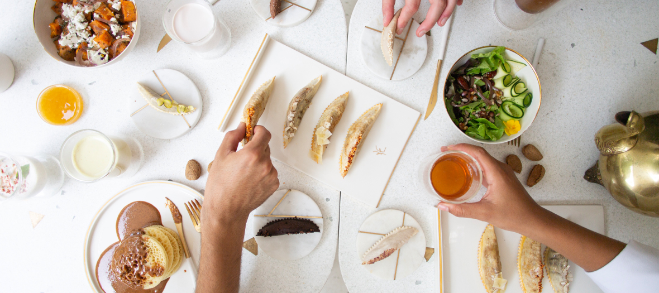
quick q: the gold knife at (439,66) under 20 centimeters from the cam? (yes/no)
no
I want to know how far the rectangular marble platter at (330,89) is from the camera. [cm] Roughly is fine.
60 centimeters
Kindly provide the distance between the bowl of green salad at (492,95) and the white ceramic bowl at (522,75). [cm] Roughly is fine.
6 centimeters
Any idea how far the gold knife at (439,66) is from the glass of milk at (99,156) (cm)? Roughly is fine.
61 centimeters
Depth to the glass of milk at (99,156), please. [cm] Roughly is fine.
57 centimeters
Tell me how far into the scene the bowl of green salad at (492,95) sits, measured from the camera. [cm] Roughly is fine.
55 centimeters
